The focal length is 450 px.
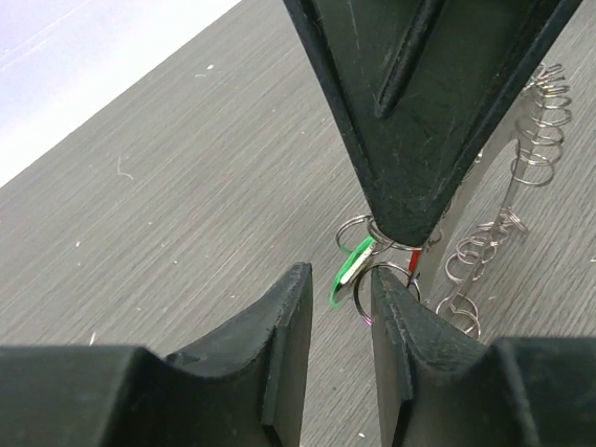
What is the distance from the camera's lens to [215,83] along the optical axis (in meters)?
0.53

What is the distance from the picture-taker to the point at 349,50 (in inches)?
3.86

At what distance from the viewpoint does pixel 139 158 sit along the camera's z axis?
482 mm

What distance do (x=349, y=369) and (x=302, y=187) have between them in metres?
0.15

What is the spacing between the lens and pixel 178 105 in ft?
1.73

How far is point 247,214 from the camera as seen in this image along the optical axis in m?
0.36

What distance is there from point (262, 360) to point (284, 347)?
0.01 meters

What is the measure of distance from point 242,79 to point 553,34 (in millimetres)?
461

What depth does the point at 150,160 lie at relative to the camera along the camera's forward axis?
47.2cm

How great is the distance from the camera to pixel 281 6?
0.60m

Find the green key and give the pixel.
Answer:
(349, 270)

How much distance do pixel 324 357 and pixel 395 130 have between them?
0.18 m

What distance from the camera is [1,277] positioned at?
0.44 metres

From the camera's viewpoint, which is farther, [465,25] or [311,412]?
[311,412]

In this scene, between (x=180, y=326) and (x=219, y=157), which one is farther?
(x=219, y=157)

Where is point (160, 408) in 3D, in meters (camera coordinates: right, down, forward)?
(-0.011, 0.016, 0.039)

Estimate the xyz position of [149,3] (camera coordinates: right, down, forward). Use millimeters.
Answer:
(-196, -293, 623)

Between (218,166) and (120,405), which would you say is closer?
(120,405)
